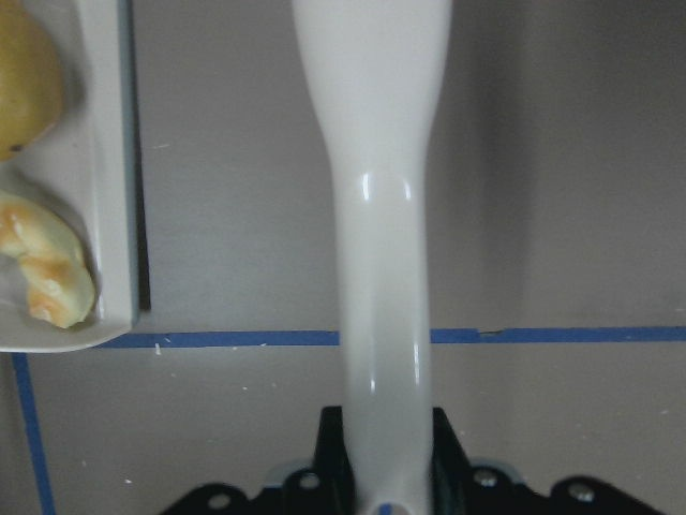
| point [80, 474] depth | 342 mm |
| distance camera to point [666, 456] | 330 mm |
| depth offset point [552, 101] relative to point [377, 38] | 161 mm |
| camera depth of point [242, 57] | 271 mm |
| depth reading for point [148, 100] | 278 mm |
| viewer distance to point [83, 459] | 339 mm |
